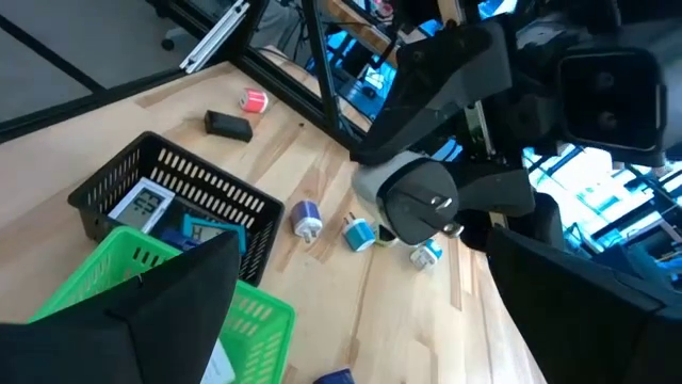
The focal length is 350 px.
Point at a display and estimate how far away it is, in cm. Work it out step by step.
Location: (139, 211)
Edges: (128, 194), (158, 218)
Size in pixels = √((158 - 128)² + (218 - 194)²) = 38 px
Real size ≈ 3.5 cm
Depth = focal length × real size / size in pixels = 350 × 3.5 / 38 = 32.2 cm
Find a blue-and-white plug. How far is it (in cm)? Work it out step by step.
Location: (306, 220)
Edges: (300, 202), (312, 241)
Size in pixels = √((312 - 300)² + (241 - 202)²) = 41 px
Real size ≈ 5.0 cm
Depth = focal length × real size / size in pixels = 350 × 5.0 / 41 = 42.7 cm
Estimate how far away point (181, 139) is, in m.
0.428
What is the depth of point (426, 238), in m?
0.136
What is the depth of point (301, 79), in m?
0.747
